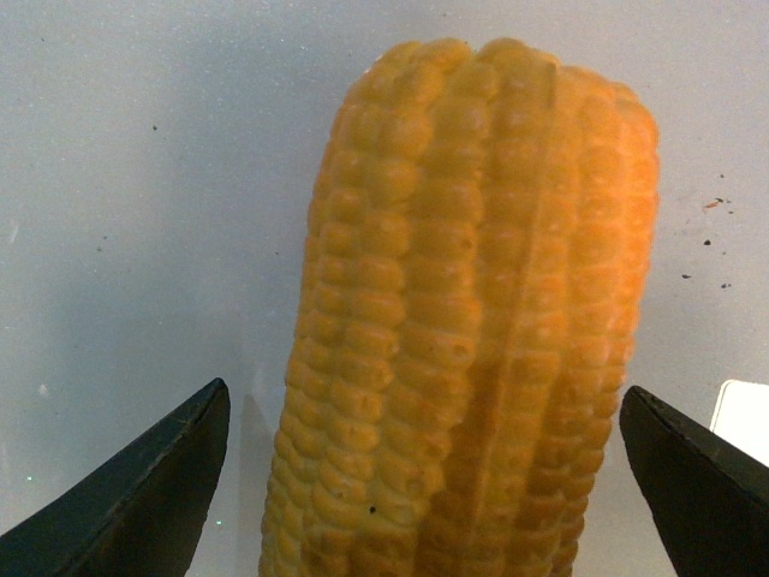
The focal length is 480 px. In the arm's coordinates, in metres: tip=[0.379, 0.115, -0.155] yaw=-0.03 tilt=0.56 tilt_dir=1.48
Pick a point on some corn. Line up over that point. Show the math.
Corn: pixel (481, 313)
Where the gripper would land: (422, 401)
Error right in the picture ≈ 0.001 m
Error up in the picture ≈ 0.019 m
Picture right, in the arm's axes = (cos(yaw), sin(yaw)) = (cos(-0.03), sin(-0.03)) = (1.000, -0.030)
Picture up, in the arm's axes = (-sin(yaw), cos(yaw)) = (0.030, 1.000)
Move = error right × picture right + error up × picture up = 0.001 × (1.000, -0.030) + 0.019 × (0.030, 1.000) = (0.002, 0.019) m
Target = tip + move = (0.379, 0.115) + (0.002, 0.019) = (0.381, 0.134) m
Distance to move = √(0.002² + 0.019²) = 0.019 m
Lined up to begin with (within 0.02 m)? 0.019 < 0.02, so yes
